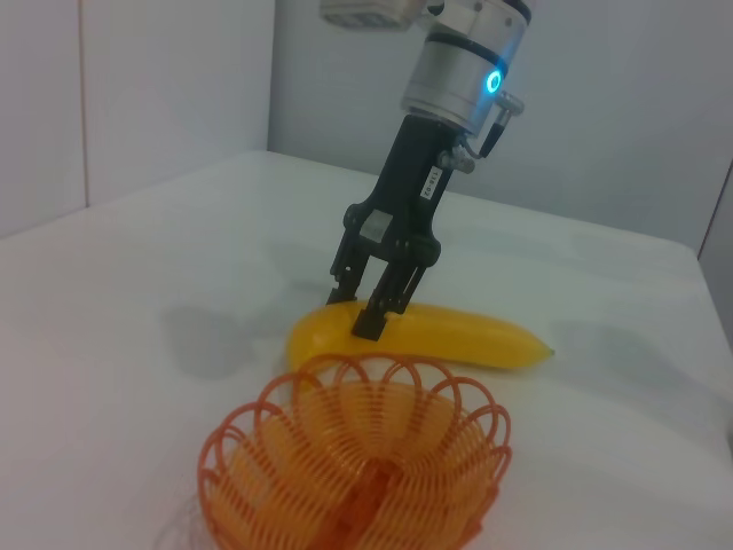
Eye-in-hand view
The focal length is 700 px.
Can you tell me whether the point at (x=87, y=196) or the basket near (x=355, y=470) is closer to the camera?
The basket near (x=355, y=470) sits closer.
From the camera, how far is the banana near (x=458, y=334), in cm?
About 51.1 centimeters.
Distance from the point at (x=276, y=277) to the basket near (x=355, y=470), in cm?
Roughly 29.5 centimeters in a straight line.
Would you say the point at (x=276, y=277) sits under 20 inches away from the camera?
nope
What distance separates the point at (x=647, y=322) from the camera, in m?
Looks like 0.652 meters.
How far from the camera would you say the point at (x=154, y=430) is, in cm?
Roughly 42.1 centimeters from the viewpoint.
